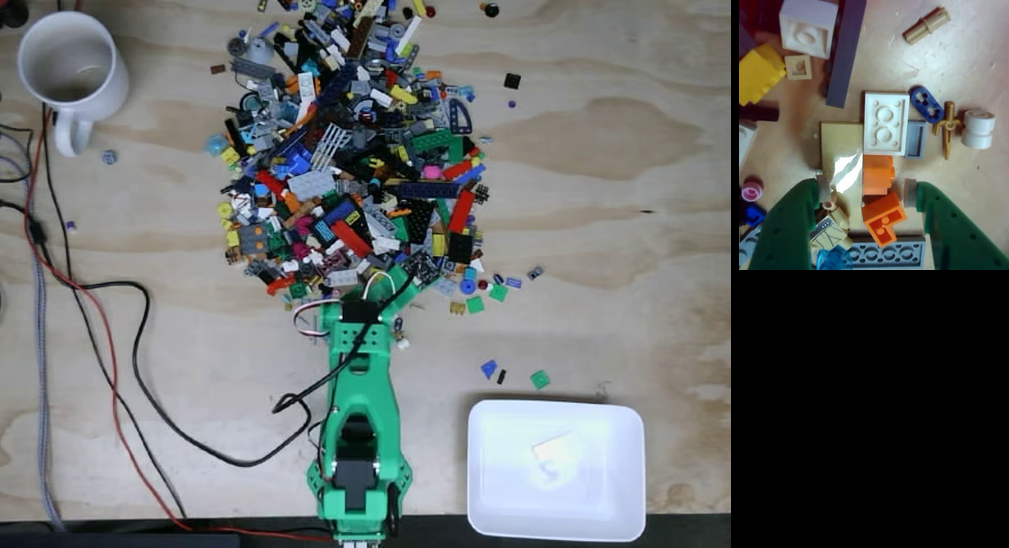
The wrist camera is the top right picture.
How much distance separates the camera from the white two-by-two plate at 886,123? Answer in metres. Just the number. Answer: 0.127
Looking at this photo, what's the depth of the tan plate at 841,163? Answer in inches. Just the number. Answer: 5.4
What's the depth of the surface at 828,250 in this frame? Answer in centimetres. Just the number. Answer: 14.1
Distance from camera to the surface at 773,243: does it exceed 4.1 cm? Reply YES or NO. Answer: YES
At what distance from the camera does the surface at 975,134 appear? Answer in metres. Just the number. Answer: 0.127
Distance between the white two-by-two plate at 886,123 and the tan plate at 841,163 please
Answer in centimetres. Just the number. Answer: 4.2
